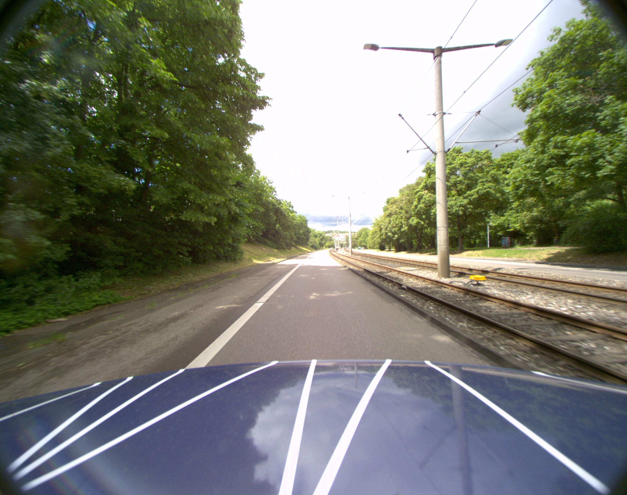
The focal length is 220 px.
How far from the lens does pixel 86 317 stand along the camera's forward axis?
18.3ft

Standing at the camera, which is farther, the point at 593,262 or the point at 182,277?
the point at 593,262

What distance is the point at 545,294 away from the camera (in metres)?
6.49

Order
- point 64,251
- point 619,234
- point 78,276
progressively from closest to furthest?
point 64,251 < point 78,276 < point 619,234

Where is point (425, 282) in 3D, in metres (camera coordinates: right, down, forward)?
(4.74, 1.38, 9.42)

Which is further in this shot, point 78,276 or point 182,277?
point 182,277

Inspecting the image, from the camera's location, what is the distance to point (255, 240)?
42.9 meters

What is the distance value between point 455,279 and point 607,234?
11.7m

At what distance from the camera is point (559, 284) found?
26.1ft

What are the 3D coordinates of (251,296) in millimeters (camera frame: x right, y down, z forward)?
(-2263, 1688, 7915)

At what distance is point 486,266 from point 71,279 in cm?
2067

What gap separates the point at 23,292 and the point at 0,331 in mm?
1090

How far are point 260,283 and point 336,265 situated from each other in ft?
33.6

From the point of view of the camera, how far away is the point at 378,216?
6104cm

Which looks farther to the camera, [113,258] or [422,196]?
[422,196]

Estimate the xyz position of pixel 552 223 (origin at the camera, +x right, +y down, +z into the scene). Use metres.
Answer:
(25.84, -2.87, 23.95)

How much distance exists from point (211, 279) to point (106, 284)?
16.1ft

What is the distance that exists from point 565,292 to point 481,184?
21.5 metres

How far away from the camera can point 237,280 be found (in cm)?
1209

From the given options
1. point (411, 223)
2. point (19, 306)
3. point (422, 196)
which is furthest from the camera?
point (411, 223)

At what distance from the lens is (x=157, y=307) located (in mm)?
6382

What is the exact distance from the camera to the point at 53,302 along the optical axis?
4.97 m

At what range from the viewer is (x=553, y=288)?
7.60 metres
